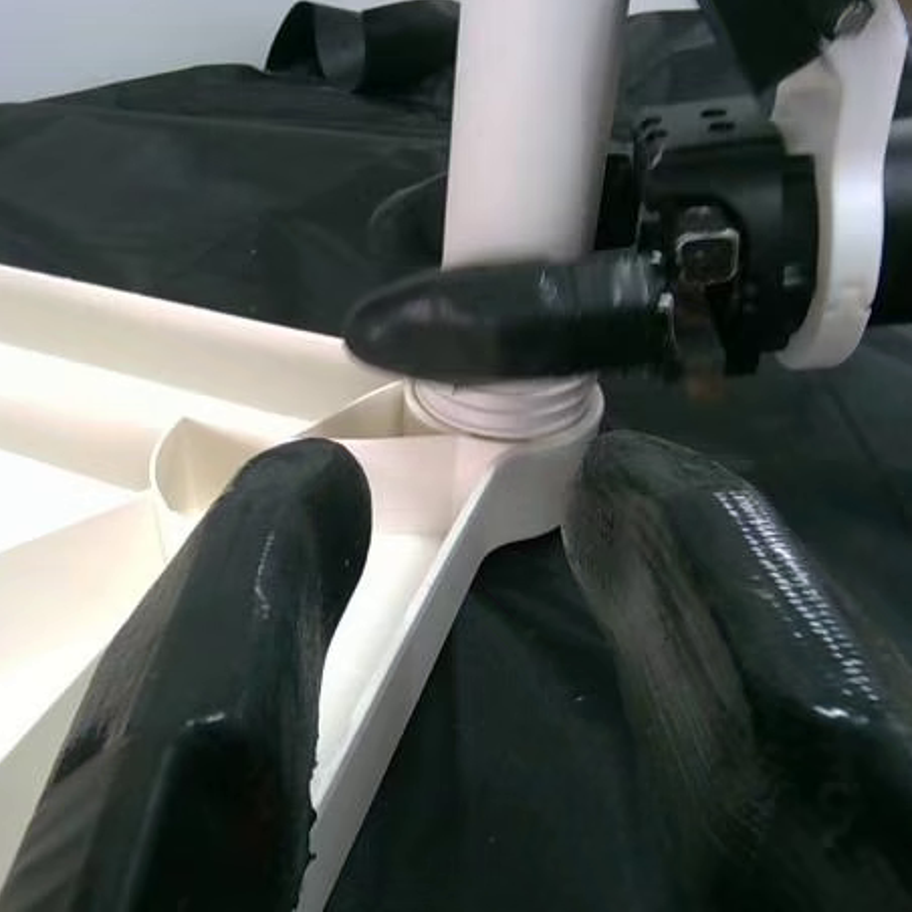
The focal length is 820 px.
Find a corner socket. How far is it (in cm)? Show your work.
Position in the image: (507, 404)
Edge pixels: (413, 413), (602, 407)
Apparent span = √((602 − 413)² + (413 − 407)²) = 189 px
Real span ≈ 4.8 cm
Depth = focal length × real span / apparent span = 820 × 4.8 / 189 = 20.8 cm
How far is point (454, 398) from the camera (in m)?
0.194
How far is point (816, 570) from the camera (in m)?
0.066
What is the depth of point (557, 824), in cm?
17.0
